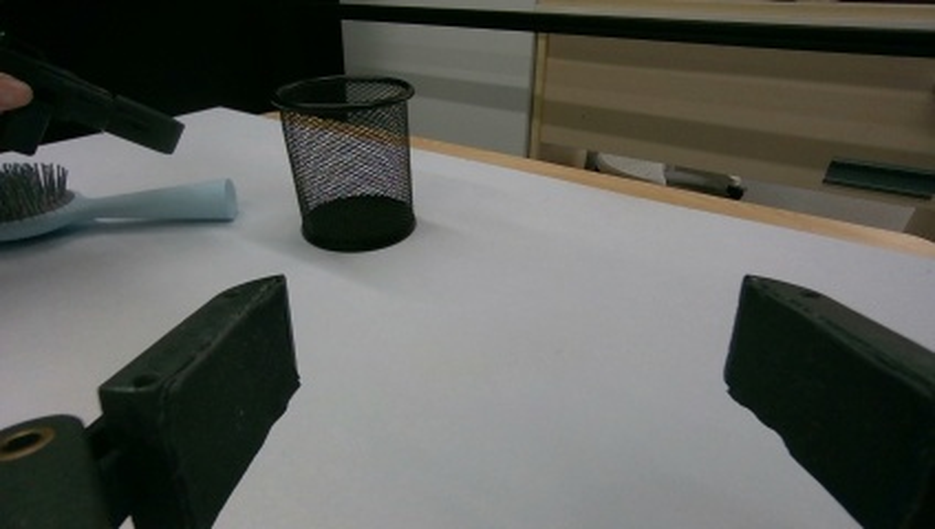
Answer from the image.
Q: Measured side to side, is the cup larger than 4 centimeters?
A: Yes
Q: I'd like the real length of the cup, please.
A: 12.7 centimeters
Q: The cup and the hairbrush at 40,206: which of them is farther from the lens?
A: The hairbrush
